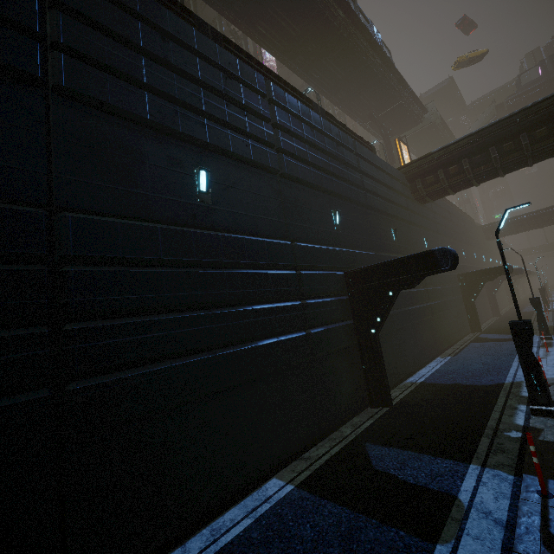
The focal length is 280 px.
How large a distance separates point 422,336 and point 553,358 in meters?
5.21

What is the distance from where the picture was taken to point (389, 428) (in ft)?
26.2

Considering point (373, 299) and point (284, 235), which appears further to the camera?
point (373, 299)

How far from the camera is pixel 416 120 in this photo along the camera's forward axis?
104ft

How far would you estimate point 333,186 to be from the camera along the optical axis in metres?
11.5

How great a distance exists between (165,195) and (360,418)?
345 inches

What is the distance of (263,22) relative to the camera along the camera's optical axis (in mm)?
18656

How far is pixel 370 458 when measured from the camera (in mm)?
6625

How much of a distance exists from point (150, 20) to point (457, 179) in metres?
17.9

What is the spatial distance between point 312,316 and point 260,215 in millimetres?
3490

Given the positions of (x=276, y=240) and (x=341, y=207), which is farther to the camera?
(x=341, y=207)

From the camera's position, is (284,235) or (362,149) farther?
(362,149)

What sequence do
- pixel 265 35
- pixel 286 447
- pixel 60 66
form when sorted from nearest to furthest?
pixel 60 66
pixel 286 447
pixel 265 35

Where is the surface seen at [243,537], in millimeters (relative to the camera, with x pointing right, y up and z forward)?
(-574, -4497, 4773)

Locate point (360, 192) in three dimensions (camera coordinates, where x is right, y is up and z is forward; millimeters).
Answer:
(3984, 4025, 13211)

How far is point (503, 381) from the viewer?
10.4m

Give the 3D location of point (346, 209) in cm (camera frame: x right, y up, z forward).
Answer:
(309, 298, 1230)

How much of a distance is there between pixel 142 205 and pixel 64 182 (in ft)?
4.33

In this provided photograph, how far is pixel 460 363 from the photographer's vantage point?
1393 centimetres

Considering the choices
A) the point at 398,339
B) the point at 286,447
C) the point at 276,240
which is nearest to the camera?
the point at 286,447

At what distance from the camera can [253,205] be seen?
818cm

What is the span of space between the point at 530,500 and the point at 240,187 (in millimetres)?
8856

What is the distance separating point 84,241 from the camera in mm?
4762
